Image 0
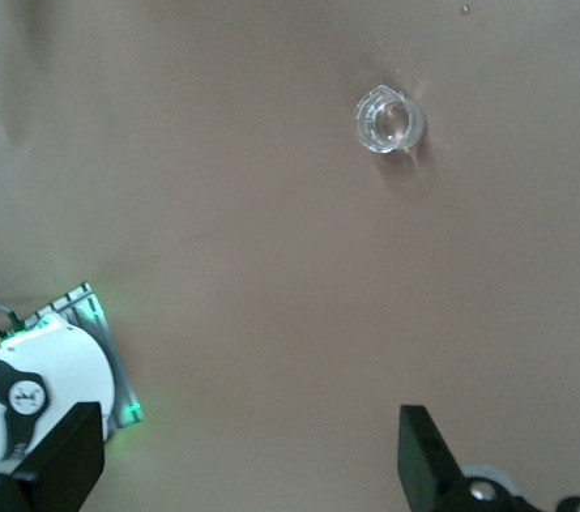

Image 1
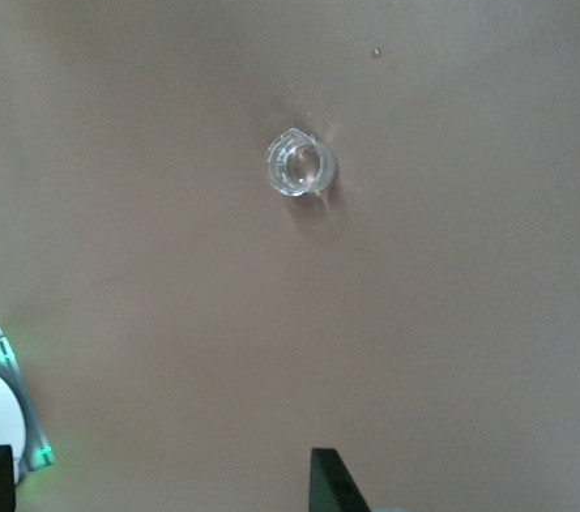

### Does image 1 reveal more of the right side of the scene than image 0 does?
Yes.

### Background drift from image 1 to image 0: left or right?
Right.

